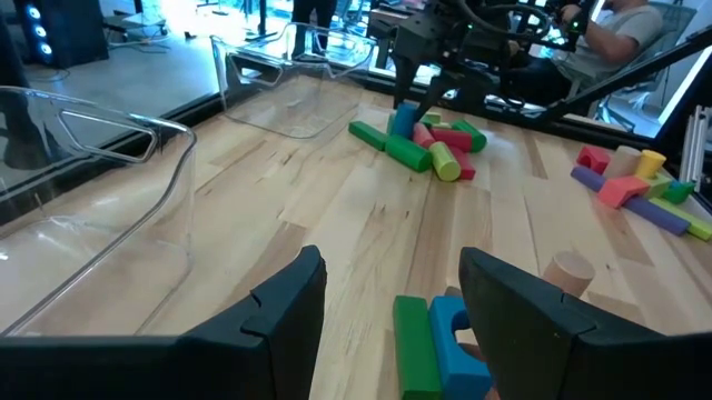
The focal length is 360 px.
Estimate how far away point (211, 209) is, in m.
0.350
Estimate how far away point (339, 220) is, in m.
0.369
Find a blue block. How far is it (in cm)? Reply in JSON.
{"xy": [404, 121], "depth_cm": 51.2}
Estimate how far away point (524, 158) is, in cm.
57.8
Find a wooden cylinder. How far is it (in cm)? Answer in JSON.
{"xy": [570, 272], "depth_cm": 26.1}
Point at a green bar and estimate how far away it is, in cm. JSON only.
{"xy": [416, 359], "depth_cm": 23.4}
